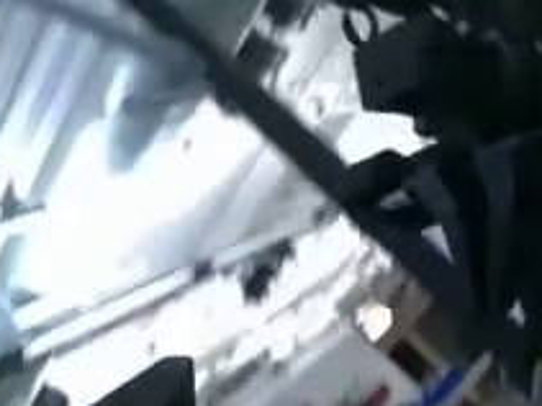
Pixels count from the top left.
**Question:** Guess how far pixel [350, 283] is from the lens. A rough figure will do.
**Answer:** Along the camera's viewing axis, pixel [350, 283] is 520 cm out.

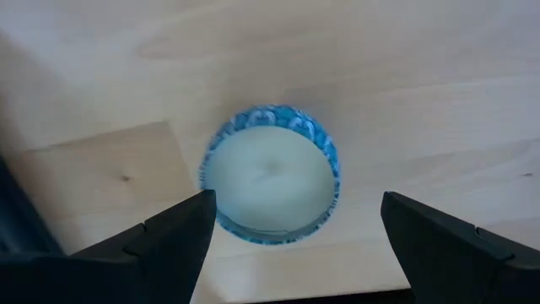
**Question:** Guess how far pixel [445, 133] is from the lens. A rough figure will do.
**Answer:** Along the camera's viewing axis, pixel [445, 133] is 13 cm out.

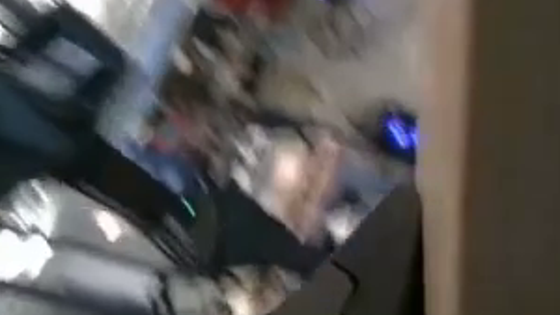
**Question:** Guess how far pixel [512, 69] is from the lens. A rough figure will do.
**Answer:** Along the camera's viewing axis, pixel [512, 69] is 5 cm out.

